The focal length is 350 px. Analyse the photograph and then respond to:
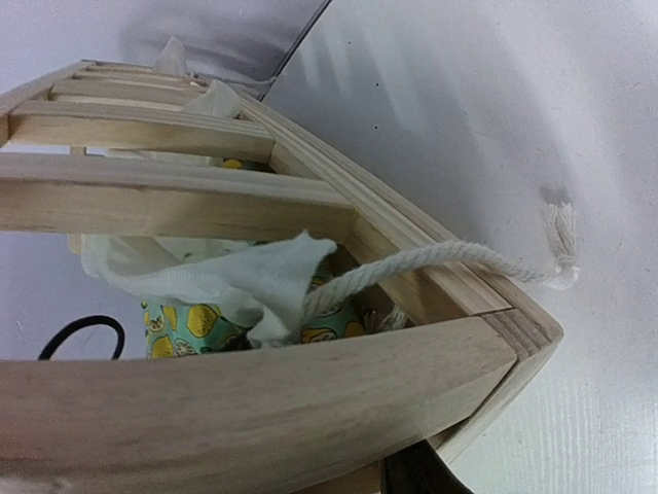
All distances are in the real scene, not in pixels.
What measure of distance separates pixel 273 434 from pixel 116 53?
0.598m

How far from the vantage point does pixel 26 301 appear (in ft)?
1.903

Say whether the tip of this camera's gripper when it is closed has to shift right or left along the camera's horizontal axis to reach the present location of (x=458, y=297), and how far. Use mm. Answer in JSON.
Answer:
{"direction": "right", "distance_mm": 39}

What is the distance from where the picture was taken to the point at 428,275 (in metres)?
0.105

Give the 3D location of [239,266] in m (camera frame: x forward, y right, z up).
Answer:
(0.111, -0.027, -0.006)

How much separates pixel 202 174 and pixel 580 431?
0.743 feet

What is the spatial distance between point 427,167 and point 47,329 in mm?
792

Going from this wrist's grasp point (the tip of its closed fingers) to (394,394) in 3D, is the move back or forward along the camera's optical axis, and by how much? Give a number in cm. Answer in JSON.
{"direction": "back", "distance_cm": 3.1}

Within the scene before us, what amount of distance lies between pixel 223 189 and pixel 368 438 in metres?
0.082

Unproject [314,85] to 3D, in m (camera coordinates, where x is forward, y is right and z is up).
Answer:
(0.406, -0.010, 0.201)

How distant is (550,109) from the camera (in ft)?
0.553

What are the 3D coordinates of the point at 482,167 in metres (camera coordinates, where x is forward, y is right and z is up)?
(0.213, 0.106, 0.053)

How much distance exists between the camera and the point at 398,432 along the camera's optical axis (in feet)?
0.214

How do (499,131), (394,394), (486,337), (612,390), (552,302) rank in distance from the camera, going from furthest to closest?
(499,131) → (552,302) → (612,390) → (486,337) → (394,394)

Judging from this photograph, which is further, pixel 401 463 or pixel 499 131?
pixel 499 131

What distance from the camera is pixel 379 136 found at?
302mm

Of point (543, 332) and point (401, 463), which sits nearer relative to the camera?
point (401, 463)

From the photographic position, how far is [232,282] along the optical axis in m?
0.110

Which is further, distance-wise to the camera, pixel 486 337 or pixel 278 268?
pixel 278 268

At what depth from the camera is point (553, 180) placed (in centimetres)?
17.0

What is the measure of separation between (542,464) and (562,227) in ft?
0.470

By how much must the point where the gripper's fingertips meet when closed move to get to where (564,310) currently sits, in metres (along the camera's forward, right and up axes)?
(0.068, 0.135, 0.016)

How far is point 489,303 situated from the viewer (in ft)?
0.331

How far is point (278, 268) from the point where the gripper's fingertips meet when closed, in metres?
0.050

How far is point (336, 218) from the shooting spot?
130 mm

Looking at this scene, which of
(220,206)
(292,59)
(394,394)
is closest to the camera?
(394,394)

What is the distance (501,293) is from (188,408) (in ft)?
0.333
